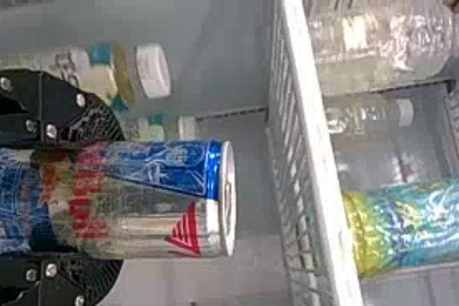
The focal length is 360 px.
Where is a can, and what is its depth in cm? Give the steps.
Pixel: (123, 200)
Edge pixels: (85, 149), (87, 254)
Span in pixels = √((87 - 85)² + (254 - 149)²) = 105 px
True span ≈ 4.5 cm
Distance = focal length · true span / span in pixels = 360 · 4.5 / 105 = 15.4 cm
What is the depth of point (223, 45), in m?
0.40
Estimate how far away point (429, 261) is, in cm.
25.5
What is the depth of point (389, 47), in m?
0.26
